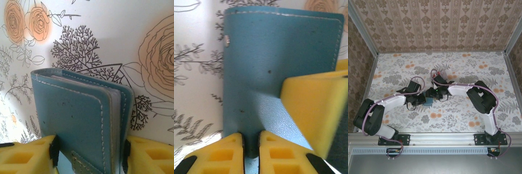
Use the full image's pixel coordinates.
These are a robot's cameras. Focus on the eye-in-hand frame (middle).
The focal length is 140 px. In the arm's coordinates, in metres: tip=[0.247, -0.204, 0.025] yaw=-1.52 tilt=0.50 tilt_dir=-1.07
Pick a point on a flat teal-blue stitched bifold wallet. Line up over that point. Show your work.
Flat teal-blue stitched bifold wallet: pixel (275, 54)
Going straight down, the gripper lands at: (250, 138)
Gap right in the picture ≈ 0.013 m
Gap up in the picture ≈ 0.054 m
Picture right, in the arm's axes = (cos(yaw), sin(yaw)) = (cos(-1.52), sin(-1.52)) = (0.051, -0.999)
Picture up, in the arm's axes = (-sin(yaw), cos(yaw)) = (0.999, 0.051)
Move = gap right * picture right + gap up * picture up = 0.013 * (0.051, -0.999) + 0.054 * (0.999, 0.051) = (0.055, -0.010) m
New position = tip + move = (0.247, -0.204) + (0.055, -0.010) = (0.302, -0.214) m
Distance to move = sqrt(0.055^2 + (-0.010)^2) = 0.056 m
Lined up before moving (within 0.02 m)? 0.056 >= 0.02, so no
